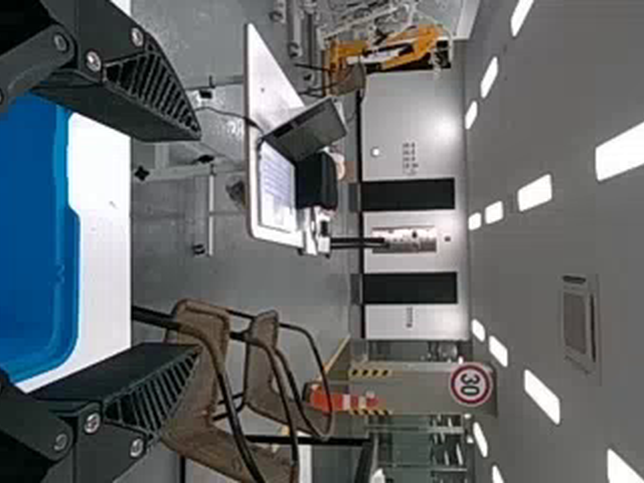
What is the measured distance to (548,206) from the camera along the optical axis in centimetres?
463.5

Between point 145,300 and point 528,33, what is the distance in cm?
541.4

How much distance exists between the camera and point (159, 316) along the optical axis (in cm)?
126.1

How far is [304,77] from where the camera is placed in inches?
193.21

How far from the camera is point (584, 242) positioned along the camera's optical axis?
377.1cm

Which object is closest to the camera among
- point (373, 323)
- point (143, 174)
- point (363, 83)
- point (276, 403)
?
point (143, 174)

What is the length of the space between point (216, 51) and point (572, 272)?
3656 millimetres

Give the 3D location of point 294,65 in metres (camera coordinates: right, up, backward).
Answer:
(-0.275, 1.825, -4.540)

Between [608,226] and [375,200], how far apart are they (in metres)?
5.60

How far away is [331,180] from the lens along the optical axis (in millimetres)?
1569

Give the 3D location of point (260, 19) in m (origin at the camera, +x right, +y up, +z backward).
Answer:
(-0.489, 1.792, -3.538)

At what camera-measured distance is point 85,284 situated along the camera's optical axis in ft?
1.57

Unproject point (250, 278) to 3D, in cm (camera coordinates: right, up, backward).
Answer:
(-53.8, -28.5, -338.3)

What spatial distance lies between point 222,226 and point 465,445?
8913 millimetres

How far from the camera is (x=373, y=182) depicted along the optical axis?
28.543ft

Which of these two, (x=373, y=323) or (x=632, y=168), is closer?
(x=632, y=168)

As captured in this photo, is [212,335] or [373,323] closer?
[212,335]

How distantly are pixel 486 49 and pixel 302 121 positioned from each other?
723.9 cm

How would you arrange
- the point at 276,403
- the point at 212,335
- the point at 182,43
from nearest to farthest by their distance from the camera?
the point at 212,335 < the point at 276,403 < the point at 182,43

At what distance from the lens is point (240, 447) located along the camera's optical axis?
1124 mm

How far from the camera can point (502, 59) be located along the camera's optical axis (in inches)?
250.07

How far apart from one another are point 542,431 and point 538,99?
12.844 feet

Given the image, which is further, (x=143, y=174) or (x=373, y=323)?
(x=373, y=323)
